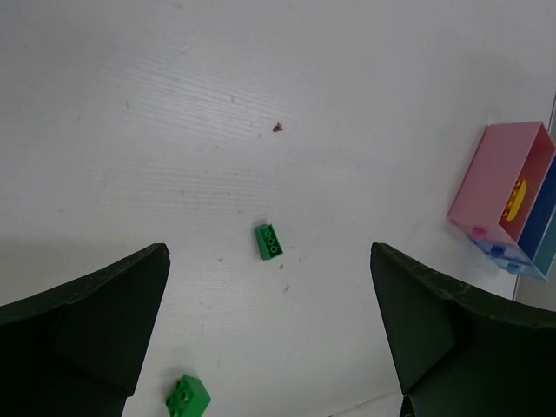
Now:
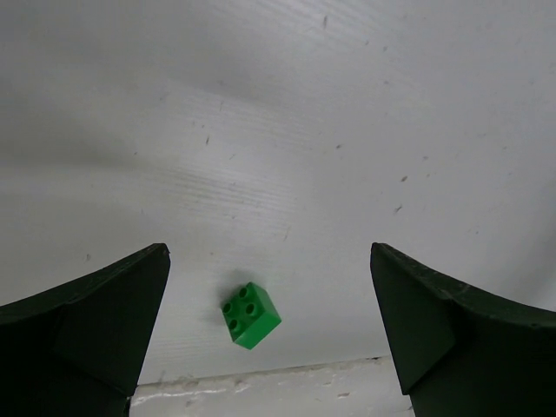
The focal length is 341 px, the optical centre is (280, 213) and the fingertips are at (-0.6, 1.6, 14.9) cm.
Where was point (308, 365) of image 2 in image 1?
out of view
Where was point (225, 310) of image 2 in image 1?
[167, 403]
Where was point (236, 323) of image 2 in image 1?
[175, 410]
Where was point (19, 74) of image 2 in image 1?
out of view
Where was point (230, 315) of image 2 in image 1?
[171, 406]
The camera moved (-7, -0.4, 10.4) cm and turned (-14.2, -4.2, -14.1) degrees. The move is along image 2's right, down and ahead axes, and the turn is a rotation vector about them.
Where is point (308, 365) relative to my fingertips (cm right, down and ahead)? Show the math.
Same point in image 1: out of view, so can't triangulate
Depth ≈ 33.8 cm
Right of the camera = (x - centre x) * depth / focal length = (308 - 280) * 33.8 / 341 = 2.8 cm
Down from the camera = (y - centre y) * depth / focal length = (365 - 213) * 33.8 / 341 = 15.1 cm
Offset = (right, down, depth) - fingertips = (2.8, 15.1, 33.8) - (-0.6, 1.6, 14.9) = (3.4, 13.5, 18.9) cm
Is that point where the fingertips would close? no
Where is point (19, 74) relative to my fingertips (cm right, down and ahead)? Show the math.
Same point in image 1: out of view, so can't triangulate
Depth ≈ 13.8 cm
Right of the camera ≈ -10.7 cm
Down from the camera ≈ -5.7 cm
Offset = (right, down, depth) - fingertips = (-10.7, -5.7, 13.8) - (-0.6, 1.6, 14.9) = (-10.1, -7.3, -1.1) cm
Is that point where the fingertips would close? no
